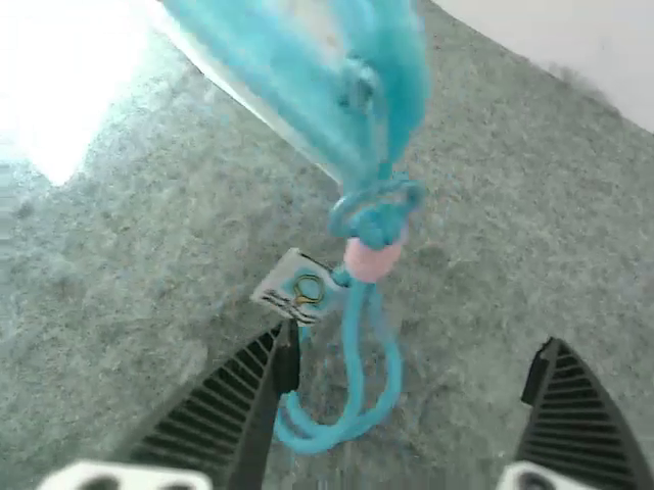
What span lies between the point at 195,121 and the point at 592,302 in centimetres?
28.0

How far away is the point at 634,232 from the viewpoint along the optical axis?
30.8 centimetres

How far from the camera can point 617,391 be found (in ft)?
0.828

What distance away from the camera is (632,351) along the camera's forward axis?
0.264 meters

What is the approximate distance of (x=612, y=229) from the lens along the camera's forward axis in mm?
307

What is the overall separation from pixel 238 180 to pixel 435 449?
0.194 m

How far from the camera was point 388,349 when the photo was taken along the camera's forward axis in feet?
0.830

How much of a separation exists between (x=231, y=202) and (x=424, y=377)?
154 millimetres

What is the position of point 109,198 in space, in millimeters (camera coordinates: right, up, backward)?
(-137, 29, -281)

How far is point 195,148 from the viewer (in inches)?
12.02

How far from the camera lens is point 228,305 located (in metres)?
0.254

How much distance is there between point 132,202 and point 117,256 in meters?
0.036

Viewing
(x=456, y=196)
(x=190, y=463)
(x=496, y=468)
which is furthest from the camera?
(x=456, y=196)

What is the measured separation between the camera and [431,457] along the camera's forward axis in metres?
0.229

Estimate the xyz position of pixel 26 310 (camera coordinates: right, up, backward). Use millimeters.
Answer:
(-165, -34, -246)

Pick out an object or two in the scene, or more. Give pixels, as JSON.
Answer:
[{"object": "small tag", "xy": [301, 291]}, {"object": "pink bead", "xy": [368, 260]}]

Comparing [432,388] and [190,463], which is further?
[432,388]

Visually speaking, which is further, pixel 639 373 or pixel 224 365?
pixel 639 373
